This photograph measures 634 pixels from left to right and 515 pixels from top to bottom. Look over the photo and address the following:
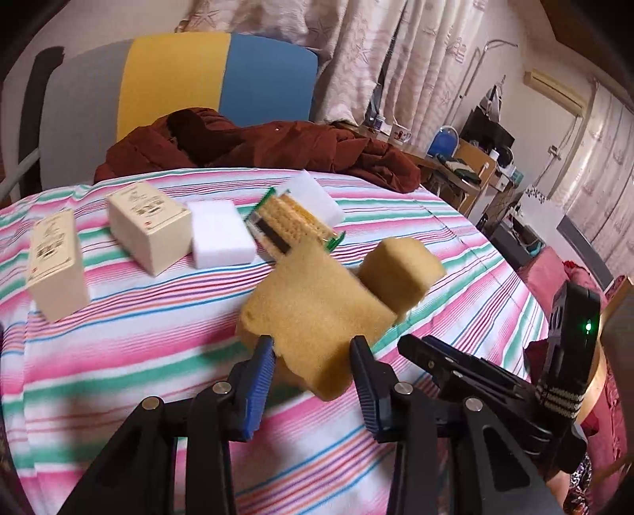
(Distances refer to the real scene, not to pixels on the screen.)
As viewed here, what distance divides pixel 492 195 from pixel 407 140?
140.3 centimetres

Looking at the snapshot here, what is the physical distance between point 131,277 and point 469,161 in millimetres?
2331

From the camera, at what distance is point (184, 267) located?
20.8 cm

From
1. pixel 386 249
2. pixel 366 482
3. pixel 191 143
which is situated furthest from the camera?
pixel 191 143

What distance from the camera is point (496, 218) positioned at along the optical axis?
200.0cm

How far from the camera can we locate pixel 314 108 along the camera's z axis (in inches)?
34.69

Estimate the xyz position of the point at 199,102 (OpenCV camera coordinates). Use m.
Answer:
(-0.386, -0.601, 0.611)

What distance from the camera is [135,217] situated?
0.543ft

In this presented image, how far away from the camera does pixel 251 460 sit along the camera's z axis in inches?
4.56

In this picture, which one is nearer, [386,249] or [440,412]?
[440,412]

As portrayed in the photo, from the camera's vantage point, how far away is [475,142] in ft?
5.360

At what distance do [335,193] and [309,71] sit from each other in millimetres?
747

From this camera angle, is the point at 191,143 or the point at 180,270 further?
the point at 191,143

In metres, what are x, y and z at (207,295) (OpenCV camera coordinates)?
(-0.090, 0.016, 0.196)

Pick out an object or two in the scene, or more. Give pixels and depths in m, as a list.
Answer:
- tan sponge (317, 313): 0.129 m

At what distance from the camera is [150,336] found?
152 mm

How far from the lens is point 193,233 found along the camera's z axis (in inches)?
8.37

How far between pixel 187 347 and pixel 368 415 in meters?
0.139
